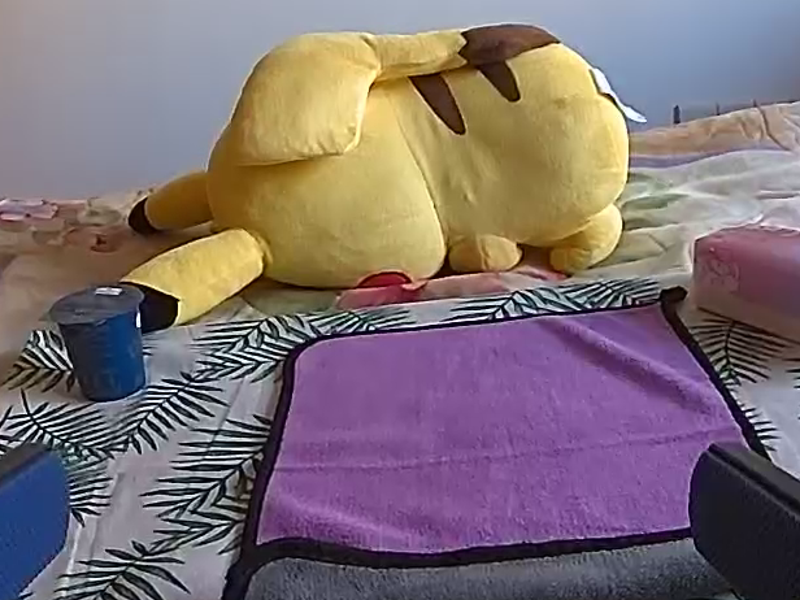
Question: What camera-frame translation would place the purple towel @ (x=495, y=434) exactly where the blue cup @ (x=105, y=343) is (left/right, up/down, forward/back)?
A. right 25 cm, down 4 cm, forward 8 cm B. left 25 cm, down 4 cm, forward 8 cm C. right 25 cm, up 4 cm, forward 8 cm D. left 25 cm, up 4 cm, forward 8 cm
Answer: D.

Question: Direction check: does moving the yellow plush toy to the blue cup mean going left or right in the image?
A. right B. left
Answer: B.

Question: Is the yellow plush toy too wide to be grasped by fingers that can open only to 51 cm?
A. Yes B. No
Answer: B.

Question: The purple towel @ (x=495, y=434) remains still. In the picture, must the yellow plush toy travel down or up to get to it?
A. down B. up
Answer: A.

Question: Looking at the yellow plush toy, would the purple towel @ (x=495, y=434) have to come closer to the camera or go farther from it to end up there?
A. farther B. closer
Answer: A.

